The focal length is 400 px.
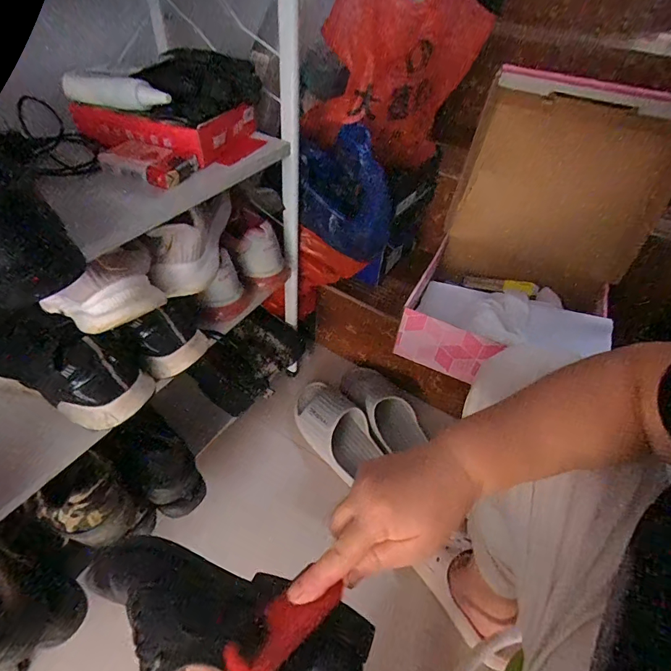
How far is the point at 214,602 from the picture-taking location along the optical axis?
29.0 centimetres

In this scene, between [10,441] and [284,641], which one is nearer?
[284,641]

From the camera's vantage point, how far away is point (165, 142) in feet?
1.460

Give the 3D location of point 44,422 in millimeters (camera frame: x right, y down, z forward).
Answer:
(-340, 101, 465)

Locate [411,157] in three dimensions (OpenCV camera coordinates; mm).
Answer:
(121, -282, 634)

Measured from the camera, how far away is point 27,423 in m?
0.458

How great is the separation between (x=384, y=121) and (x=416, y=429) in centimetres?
53.9

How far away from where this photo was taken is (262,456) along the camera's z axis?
73.8 cm

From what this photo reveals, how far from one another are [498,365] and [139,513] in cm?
51.0

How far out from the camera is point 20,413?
45.9cm

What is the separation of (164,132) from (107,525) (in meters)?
0.467

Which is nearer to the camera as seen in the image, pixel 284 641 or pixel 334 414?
pixel 284 641

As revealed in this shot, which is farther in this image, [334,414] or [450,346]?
[334,414]

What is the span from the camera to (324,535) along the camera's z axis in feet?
2.214

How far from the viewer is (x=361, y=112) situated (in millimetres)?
524

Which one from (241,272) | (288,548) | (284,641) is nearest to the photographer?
(284,641)

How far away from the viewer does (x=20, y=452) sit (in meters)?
0.443

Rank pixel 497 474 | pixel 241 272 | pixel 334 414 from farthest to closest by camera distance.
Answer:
pixel 334 414 → pixel 241 272 → pixel 497 474

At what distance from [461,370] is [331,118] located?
0.433 metres

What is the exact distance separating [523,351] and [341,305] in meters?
0.425

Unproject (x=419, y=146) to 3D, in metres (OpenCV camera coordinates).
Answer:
(0.130, -0.290, 0.612)

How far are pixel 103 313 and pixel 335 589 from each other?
12.78 inches

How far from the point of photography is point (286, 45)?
0.446 m
